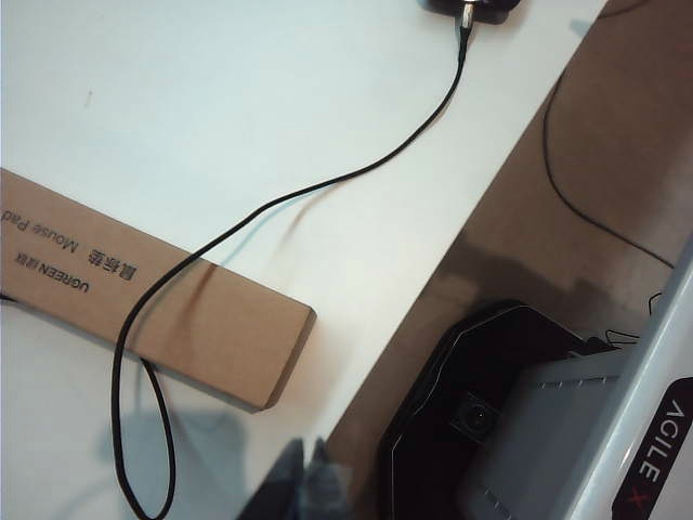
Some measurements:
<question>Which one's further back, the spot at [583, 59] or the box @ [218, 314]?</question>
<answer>the spot at [583, 59]</answer>
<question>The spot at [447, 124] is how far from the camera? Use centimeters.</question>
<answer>approximately 40.2 cm</answer>
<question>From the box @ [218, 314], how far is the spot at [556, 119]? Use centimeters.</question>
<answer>approximately 118.7 cm</answer>
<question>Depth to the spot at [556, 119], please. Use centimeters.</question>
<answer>approximately 124.9 cm</answer>
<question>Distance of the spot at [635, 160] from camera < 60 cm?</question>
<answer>no</answer>
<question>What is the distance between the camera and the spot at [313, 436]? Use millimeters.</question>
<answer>approximately 346 mm</answer>
